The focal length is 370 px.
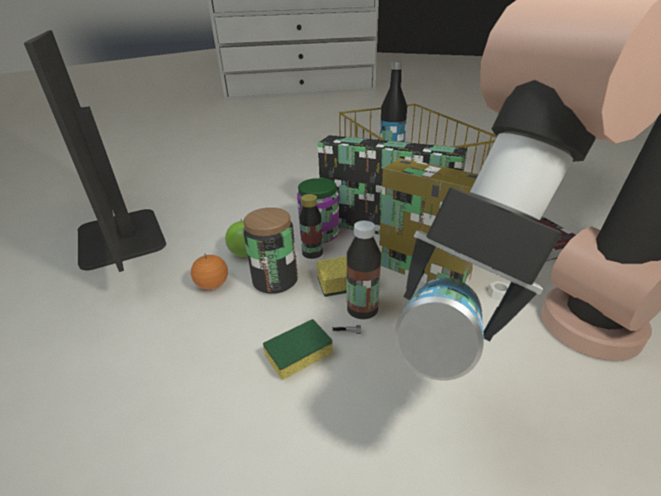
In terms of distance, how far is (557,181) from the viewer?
0.31m

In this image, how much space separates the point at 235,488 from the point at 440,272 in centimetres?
44.4

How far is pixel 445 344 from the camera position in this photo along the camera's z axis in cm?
31.5

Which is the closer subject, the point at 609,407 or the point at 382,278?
the point at 609,407

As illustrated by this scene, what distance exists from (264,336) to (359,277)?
0.17 m

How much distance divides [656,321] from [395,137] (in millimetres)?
739

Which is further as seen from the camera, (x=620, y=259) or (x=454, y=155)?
(x=454, y=155)

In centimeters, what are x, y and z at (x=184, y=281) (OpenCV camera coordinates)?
(-27.8, 6.4, 70.9)

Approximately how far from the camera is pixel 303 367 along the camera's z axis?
525 mm

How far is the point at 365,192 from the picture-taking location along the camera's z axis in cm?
79.1

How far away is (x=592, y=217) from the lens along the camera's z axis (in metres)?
0.87

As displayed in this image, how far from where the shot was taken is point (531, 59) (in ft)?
0.96

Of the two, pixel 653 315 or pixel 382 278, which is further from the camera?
pixel 382 278

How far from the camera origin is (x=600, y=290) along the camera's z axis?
496 mm

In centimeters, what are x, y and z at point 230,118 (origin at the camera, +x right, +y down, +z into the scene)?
(-47.9, -61.7, 177.8)

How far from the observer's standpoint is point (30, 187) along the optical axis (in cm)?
112.7

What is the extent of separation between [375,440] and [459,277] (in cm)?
31.0
